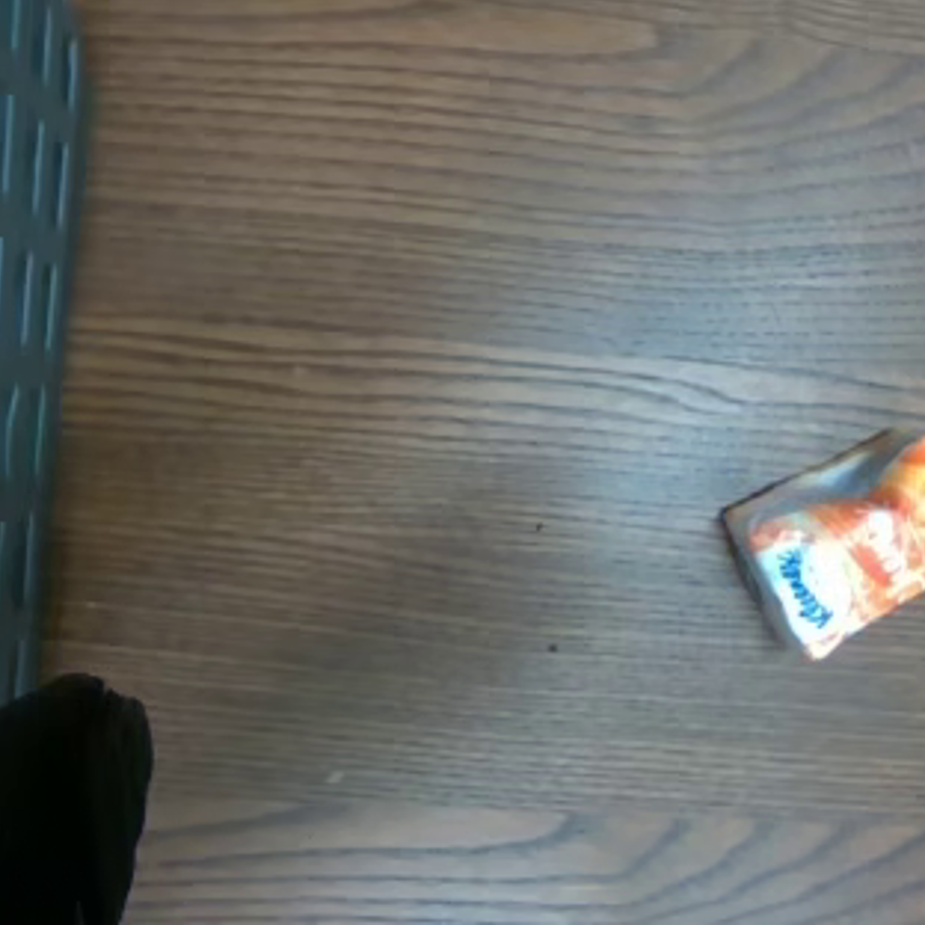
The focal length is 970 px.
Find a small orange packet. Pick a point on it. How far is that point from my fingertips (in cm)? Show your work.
Where the fingertips would meet: pixel (579, 734), depth ≈ 9.5 cm
Small orange packet: pixel (858, 535), depth ≈ 31.6 cm
Forward = object depth - fingertip depth = 31.6 - 9.5 = 22.1 cm
Right of the fingertips ≈ 8.9 cm
Down from the fingertips ≈ 1.3 cm
Total distance = √(forward² + right² + down²) = √(22.1² + 8.9² + 1.3²) = 23.9 cm
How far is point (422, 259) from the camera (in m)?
0.34
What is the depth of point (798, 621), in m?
0.32
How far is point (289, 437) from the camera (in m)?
0.33
